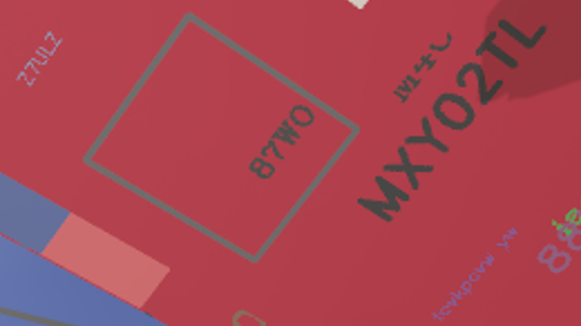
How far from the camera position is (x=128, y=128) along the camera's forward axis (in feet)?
0.69

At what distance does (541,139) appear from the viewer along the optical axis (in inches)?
8.68

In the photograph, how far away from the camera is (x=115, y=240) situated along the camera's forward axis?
220 mm

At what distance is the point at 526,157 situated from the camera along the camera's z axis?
0.22 m

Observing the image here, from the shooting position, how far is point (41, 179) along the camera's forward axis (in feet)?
0.70

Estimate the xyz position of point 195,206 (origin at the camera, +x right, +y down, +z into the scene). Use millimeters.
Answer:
(-21, 10, 219)

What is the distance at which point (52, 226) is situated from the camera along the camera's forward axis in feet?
0.71

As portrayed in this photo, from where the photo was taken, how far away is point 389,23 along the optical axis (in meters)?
0.21

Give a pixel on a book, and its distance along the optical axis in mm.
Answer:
(309, 92), 211 mm

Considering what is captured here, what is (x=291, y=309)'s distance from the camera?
23.1 cm

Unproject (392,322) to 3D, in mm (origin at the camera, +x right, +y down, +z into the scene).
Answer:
(25, 39, 236)
